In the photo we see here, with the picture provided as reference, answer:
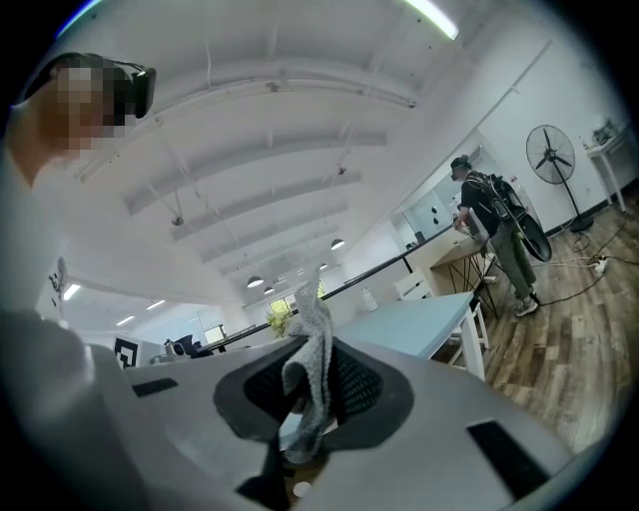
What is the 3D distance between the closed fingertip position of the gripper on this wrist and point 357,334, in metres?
0.779

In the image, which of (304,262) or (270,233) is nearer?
(270,233)

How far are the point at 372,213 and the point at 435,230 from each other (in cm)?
223.2

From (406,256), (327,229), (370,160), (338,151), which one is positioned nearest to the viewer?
(406,256)

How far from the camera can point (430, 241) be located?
5.186ft

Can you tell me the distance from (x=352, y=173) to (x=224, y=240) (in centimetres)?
432.6

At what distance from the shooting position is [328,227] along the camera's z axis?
6.216 meters

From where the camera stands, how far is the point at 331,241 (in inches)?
273.84

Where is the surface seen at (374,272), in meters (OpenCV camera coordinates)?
(0.502, 0.115, 1.313)

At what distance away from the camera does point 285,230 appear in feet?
15.993

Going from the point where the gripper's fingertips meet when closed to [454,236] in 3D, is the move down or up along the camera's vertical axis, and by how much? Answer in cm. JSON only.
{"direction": "up", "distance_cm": 40.4}

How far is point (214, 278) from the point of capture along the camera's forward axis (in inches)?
177.18

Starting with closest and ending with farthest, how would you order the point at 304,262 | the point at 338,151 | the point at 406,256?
the point at 406,256 < the point at 338,151 < the point at 304,262

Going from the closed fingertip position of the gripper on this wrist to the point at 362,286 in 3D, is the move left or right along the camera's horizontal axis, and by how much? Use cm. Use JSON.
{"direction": "right", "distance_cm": 37.9}

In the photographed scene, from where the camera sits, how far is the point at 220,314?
447.4 centimetres

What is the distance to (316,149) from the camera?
2553mm

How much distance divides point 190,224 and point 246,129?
94.82 inches

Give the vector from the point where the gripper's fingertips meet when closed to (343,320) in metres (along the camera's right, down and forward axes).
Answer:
(0.201, 0.423, 1.023)

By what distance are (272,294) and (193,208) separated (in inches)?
192.65

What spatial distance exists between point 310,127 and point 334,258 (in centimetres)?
564.3

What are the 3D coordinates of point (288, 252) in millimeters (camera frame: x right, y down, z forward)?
(-1254, -333, 5971)

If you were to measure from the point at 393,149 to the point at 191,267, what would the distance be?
6.131 m

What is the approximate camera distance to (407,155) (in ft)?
9.274

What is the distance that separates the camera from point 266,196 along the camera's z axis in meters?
3.480

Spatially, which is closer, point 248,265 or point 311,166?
point 311,166

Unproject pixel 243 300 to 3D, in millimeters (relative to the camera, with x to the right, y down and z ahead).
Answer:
(-3363, 1795, 6145)

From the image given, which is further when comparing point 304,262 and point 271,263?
point 304,262
